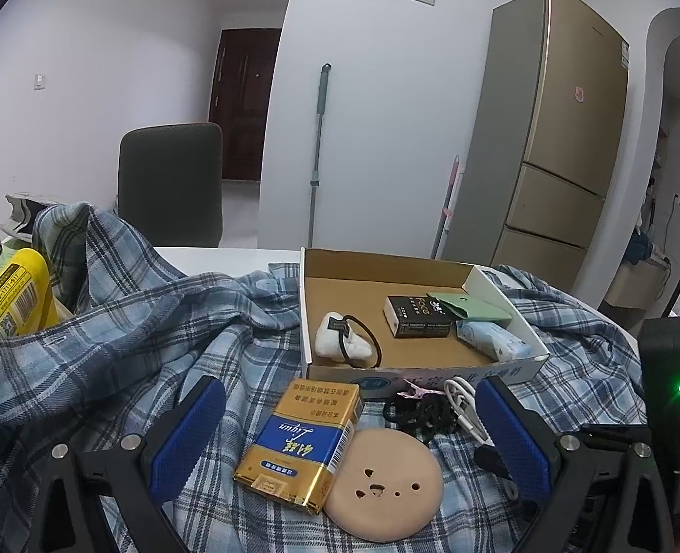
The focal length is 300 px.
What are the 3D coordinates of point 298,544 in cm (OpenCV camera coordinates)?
(-2.6, 15.0, 11.7)

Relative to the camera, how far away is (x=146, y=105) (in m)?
1.847

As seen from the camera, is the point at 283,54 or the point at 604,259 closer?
the point at 283,54

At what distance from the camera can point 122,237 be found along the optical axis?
0.197 metres

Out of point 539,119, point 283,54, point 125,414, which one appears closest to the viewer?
point 125,414

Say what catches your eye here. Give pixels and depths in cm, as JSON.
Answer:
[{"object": "round tan puff", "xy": [383, 486], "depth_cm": 14.8}, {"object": "gold-and-blue pack", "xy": [298, 442], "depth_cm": 15.4}, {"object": "white counter", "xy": [235, 257], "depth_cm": 41.0}]

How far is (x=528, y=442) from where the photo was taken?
0.204 feet

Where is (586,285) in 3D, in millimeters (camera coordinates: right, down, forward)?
(1324, 30, 1215)

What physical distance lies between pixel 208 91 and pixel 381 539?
4.261 meters

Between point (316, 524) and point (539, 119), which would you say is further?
point (539, 119)

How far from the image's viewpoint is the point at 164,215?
863 mm

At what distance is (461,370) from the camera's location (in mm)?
218

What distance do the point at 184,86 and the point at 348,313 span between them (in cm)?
341.6

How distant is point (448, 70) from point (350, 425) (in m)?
1.486

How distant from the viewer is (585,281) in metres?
1.206

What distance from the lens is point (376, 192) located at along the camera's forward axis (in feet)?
4.516

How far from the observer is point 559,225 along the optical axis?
0.955m

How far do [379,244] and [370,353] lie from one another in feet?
4.236
